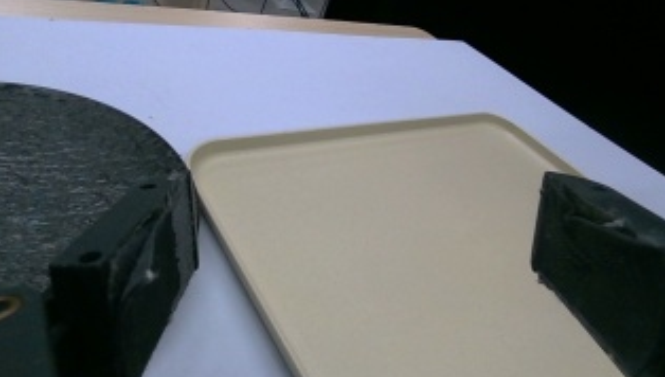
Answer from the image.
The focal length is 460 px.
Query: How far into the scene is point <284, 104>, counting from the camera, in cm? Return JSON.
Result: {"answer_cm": 41.3}
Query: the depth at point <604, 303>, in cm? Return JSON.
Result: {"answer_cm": 8.0}
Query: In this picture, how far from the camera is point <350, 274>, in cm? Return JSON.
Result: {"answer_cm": 28.0}
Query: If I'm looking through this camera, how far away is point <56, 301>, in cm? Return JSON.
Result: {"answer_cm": 6.5}
